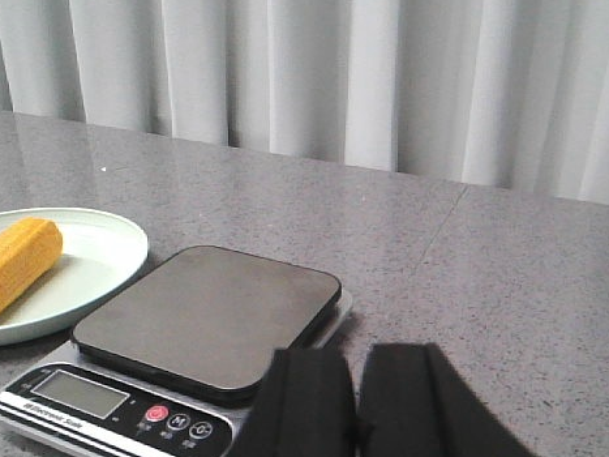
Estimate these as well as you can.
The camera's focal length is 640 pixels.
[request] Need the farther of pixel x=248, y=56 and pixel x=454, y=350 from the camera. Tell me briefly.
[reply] Depth comparison of pixel x=248, y=56 and pixel x=454, y=350: the farther is pixel x=248, y=56.
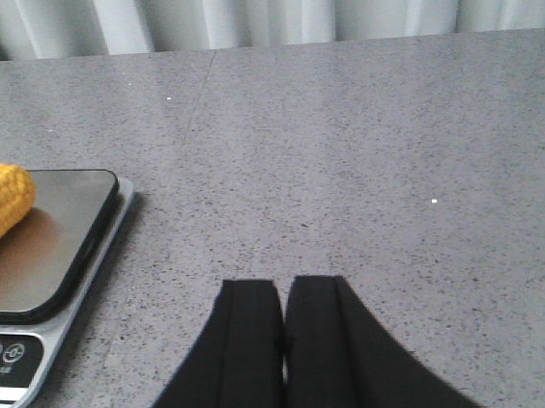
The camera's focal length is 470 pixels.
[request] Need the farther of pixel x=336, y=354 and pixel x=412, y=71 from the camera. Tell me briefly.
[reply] Depth comparison of pixel x=336, y=354 and pixel x=412, y=71: the farther is pixel x=412, y=71.
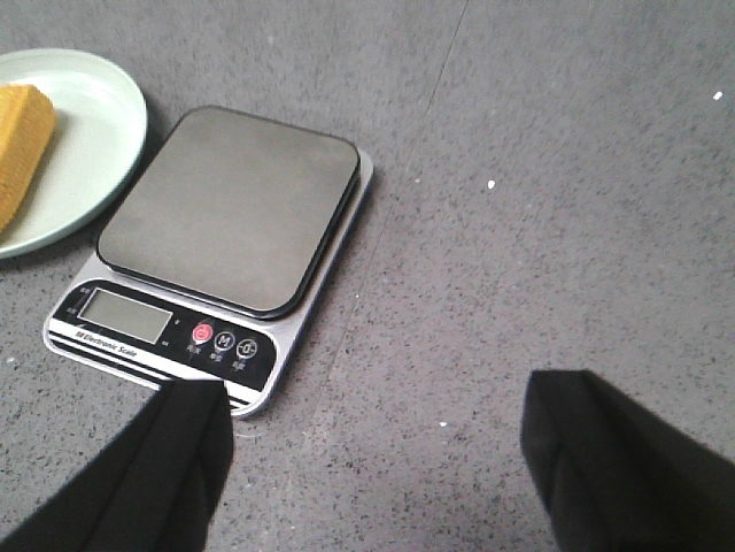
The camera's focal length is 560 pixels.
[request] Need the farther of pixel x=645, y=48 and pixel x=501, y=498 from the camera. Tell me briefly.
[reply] Depth comparison of pixel x=645, y=48 and pixel x=501, y=498: the farther is pixel x=645, y=48.
